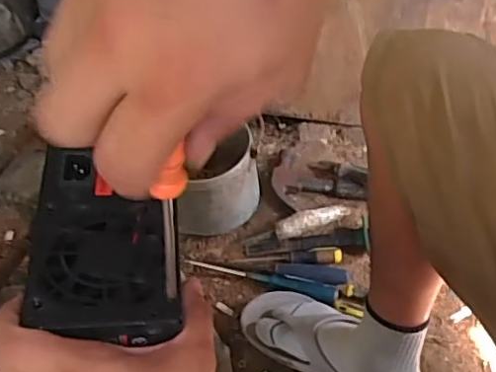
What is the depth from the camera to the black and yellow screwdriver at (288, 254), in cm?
92.4
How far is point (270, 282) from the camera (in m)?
0.90
